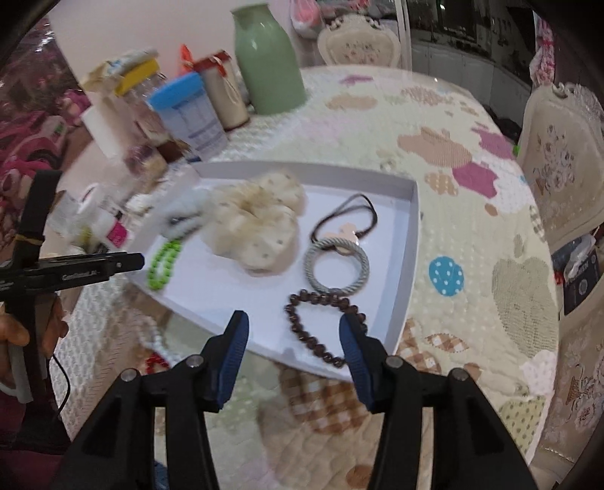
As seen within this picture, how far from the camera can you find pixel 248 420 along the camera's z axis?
0.527 ft

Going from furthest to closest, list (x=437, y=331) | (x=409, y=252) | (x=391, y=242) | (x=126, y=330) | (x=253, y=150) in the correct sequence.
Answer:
(x=253, y=150) → (x=126, y=330) → (x=391, y=242) → (x=409, y=252) → (x=437, y=331)

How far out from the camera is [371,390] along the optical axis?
6.6 cm

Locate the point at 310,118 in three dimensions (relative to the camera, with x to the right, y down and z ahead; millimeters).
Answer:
(38, -277, 399)

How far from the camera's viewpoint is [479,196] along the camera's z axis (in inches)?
8.68

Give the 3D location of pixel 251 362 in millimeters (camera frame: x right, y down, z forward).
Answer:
(-36, 93, 189)

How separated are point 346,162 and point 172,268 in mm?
275

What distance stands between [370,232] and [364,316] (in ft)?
0.300

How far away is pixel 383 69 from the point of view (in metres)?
0.555

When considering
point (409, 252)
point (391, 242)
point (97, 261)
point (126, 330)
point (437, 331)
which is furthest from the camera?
point (126, 330)

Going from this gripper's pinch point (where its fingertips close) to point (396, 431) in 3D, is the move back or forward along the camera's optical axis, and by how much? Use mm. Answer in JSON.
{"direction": "back", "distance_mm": 84}

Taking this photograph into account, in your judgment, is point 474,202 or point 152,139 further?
point 152,139

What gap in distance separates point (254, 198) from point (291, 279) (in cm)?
10.3

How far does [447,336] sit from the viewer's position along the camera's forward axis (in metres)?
0.159

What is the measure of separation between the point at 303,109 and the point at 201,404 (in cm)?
53.3

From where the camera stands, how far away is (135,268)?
0.692 ft

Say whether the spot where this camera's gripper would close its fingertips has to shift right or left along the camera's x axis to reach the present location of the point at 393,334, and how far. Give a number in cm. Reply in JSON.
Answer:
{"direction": "right", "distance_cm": 7.7}

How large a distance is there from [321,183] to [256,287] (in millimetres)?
152

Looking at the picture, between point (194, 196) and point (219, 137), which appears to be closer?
point (194, 196)

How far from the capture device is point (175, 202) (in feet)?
0.900

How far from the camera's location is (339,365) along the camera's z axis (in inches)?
6.50

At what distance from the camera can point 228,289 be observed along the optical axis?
23.2 centimetres

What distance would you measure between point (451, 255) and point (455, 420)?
19.7 cm

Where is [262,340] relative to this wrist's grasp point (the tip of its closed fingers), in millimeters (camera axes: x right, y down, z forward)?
(-26, 38, 66)

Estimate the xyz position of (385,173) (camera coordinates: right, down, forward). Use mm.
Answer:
(104, -93, 229)

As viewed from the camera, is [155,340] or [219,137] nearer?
[155,340]

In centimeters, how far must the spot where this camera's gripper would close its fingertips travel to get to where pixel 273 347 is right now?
7.6
